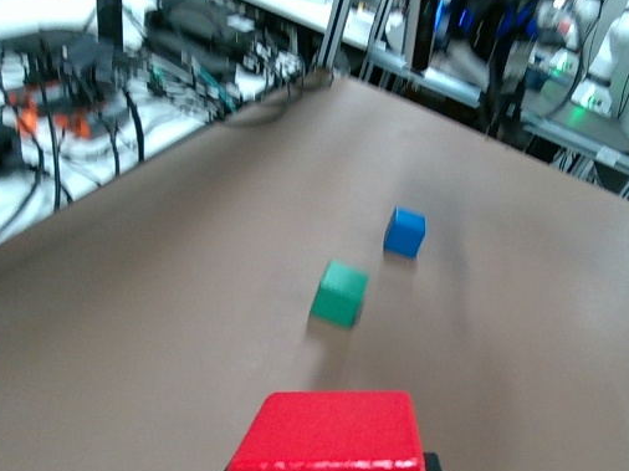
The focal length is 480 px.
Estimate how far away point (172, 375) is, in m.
0.434
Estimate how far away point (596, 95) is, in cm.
243.3
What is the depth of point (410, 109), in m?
1.374
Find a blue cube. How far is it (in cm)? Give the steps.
Pixel: (405, 231)
Edge pixels: (398, 253), (412, 212)
Apparent span = √((412 - 398)² + (253 - 212)²) = 43 px
True span ≈ 6.5 cm
Distance = focal length × true span / apparent span = 480 × 6.5 / 43 = 72.6 cm
